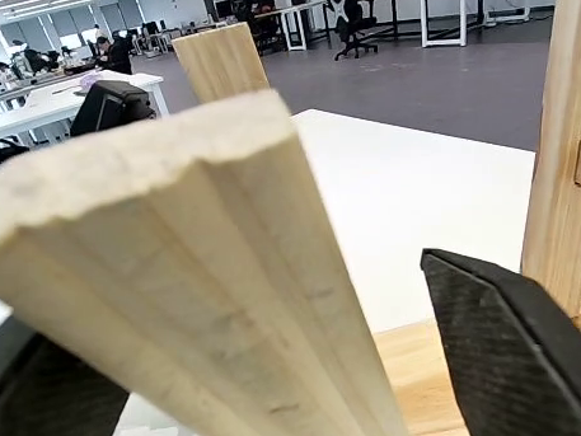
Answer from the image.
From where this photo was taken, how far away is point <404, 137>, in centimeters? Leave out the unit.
60.7
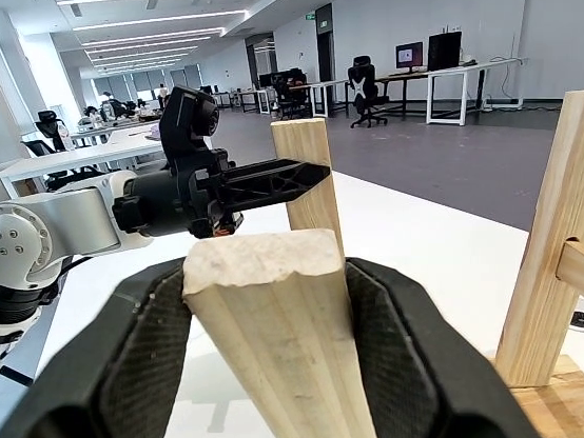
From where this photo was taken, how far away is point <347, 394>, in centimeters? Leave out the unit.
10.2
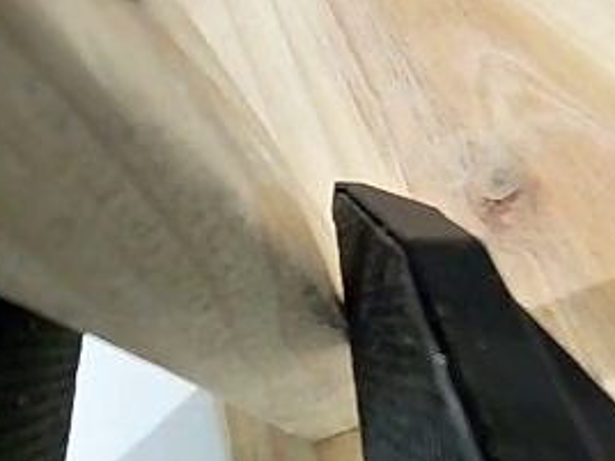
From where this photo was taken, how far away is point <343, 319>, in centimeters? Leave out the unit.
10.1
